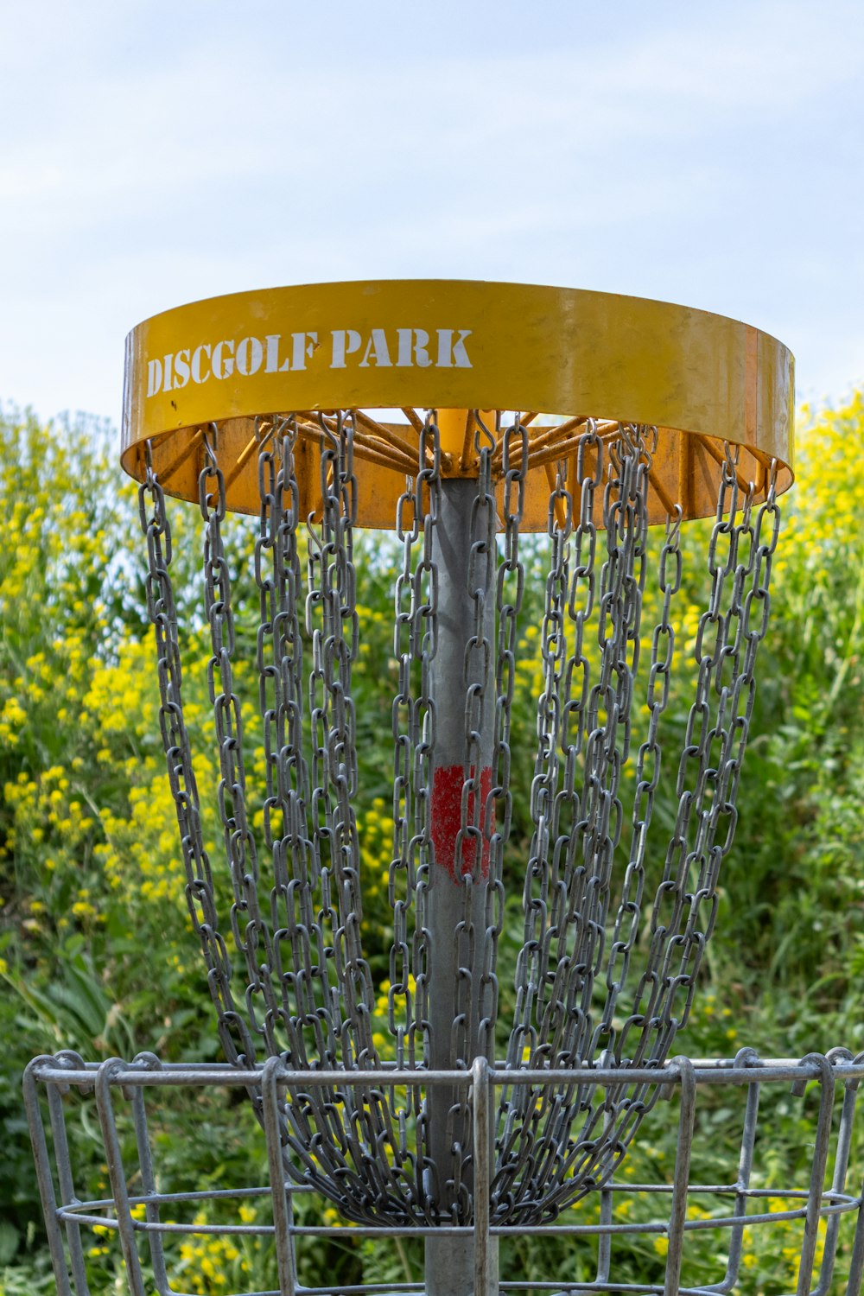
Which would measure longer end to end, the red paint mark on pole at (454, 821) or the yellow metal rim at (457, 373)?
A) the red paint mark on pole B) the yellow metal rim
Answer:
B
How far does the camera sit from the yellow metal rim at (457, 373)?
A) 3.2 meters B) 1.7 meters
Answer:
B
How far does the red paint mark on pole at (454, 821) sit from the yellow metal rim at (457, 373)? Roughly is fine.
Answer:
0.4 meters
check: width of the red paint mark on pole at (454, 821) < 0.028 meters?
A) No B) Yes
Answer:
A
